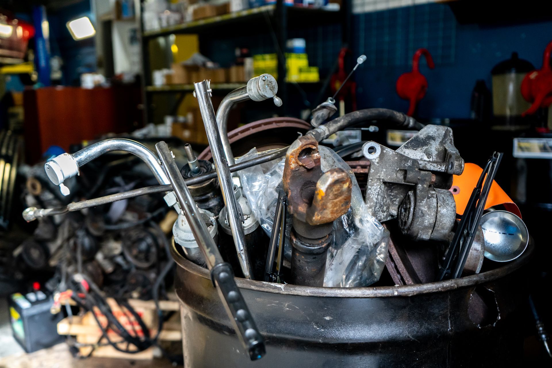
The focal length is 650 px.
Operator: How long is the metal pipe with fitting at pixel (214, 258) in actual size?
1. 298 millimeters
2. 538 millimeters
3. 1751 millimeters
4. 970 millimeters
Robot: 1
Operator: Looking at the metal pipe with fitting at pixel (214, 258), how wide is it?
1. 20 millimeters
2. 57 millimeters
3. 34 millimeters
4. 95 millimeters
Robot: 1
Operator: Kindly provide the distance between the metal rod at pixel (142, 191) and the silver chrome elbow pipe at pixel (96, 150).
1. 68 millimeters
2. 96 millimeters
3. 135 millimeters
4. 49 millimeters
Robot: 2
